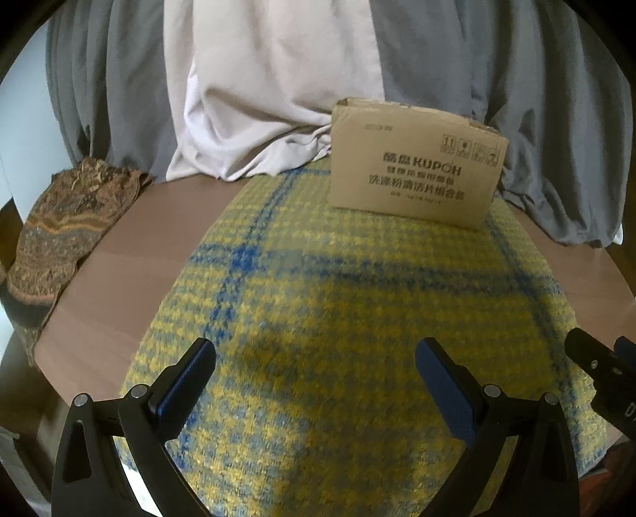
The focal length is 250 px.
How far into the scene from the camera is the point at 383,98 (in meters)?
0.426

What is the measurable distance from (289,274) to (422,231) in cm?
18.5

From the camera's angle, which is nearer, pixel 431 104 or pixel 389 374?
pixel 389 374

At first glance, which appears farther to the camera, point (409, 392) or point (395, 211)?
point (395, 211)

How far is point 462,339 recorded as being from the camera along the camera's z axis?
188 mm

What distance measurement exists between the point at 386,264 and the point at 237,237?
191 millimetres

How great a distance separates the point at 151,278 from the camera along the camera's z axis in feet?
0.873

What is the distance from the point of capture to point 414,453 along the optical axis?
0.124 m

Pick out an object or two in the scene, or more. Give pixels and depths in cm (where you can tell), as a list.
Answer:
- patterned fabric [60,223]
- yellow-and-blue plaid cloth [358,302]: 22.6 cm

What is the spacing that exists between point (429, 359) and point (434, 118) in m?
0.265

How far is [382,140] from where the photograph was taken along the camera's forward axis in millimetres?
260

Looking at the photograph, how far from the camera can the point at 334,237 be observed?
0.297 m

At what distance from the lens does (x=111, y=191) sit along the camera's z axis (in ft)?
1.451

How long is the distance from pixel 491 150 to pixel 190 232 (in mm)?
431

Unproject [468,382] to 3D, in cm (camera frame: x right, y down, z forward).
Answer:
(5.4, 4.0, 6.6)

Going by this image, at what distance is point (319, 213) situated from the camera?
0.339 metres

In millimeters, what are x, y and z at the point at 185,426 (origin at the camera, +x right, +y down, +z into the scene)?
(-100, 121, 140)

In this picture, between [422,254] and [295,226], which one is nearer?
[422,254]
